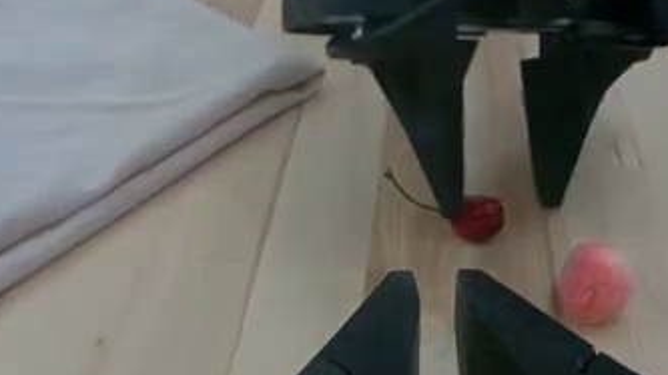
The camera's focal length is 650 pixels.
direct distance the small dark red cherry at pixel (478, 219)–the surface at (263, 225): 9.1 cm
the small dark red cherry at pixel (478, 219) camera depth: 27.1 cm
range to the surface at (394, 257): 26.9 cm
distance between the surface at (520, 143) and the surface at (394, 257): 10.1 cm
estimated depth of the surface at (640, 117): 34.0 cm
